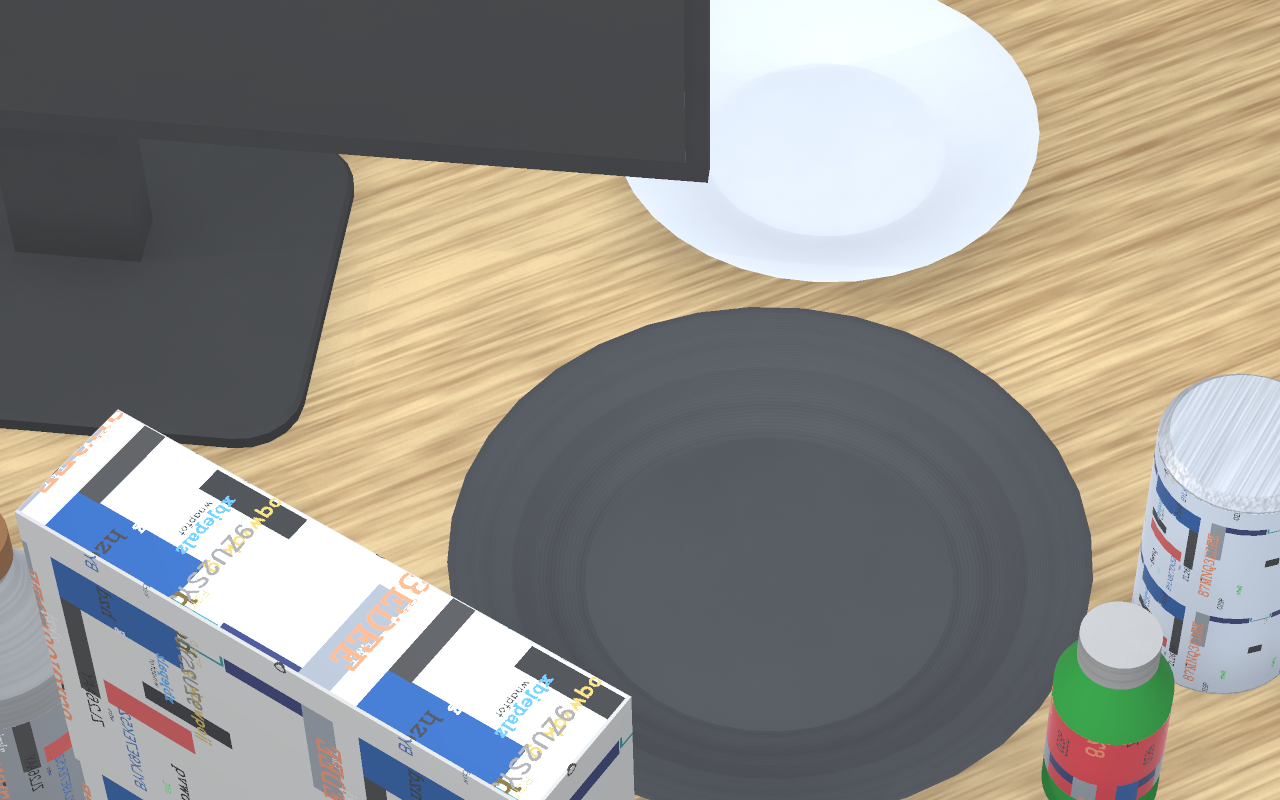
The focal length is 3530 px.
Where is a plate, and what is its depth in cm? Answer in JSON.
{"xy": [851, 139], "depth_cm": 155.8}
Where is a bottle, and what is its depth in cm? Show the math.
Location: (1109, 709)
Edges: (1051, 696), (1170, 712)
Size in pixels = sqrt((1170 - 1051)^2 + (712 - 696)^2) = 120 px
Real size ≈ 4.4 cm
Depth = focal length * real size / size in pixels = 3530 * 4.4 / 120 = 129.4 cm
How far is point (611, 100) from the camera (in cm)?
138.5
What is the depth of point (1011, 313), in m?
1.497
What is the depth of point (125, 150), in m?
1.467
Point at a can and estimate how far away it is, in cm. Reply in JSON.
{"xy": [1216, 534], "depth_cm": 129.1}
